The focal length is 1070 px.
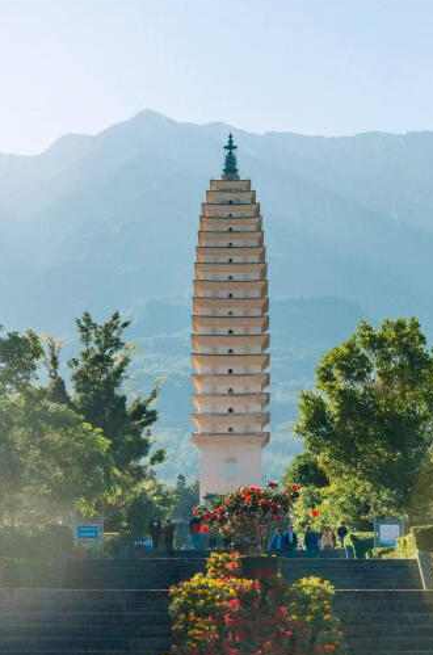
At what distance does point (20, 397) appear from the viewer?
130ft

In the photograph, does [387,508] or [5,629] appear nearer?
[5,629]

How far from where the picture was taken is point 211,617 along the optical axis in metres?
20.5

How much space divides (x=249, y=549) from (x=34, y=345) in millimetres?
17105

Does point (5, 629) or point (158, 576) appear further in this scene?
point (158, 576)

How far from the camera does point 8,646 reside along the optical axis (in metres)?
21.0

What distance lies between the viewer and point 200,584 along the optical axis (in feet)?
70.6

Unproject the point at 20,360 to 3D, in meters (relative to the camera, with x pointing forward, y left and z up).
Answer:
(37.33, 6.84, -1.14)

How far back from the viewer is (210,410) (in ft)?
263

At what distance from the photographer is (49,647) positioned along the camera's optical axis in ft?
69.0

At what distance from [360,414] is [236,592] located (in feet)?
89.0

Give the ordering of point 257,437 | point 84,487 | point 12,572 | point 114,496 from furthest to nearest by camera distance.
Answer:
point 257,437 → point 114,496 → point 84,487 → point 12,572

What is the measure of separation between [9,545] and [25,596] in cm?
717

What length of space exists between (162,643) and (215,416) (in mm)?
58691

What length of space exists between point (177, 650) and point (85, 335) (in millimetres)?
39898

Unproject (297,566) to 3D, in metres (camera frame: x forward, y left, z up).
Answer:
(30.48, -2.29, -6.77)

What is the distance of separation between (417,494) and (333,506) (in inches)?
367

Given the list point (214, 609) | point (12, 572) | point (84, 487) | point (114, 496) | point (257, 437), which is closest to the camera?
point (214, 609)

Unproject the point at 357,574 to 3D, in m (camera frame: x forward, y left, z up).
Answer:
(29.65, -3.89, -6.80)

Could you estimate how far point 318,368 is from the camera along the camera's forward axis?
48825 mm

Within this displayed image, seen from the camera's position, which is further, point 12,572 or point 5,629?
point 12,572

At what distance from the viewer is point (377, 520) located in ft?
128

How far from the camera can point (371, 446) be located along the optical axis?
1860 inches
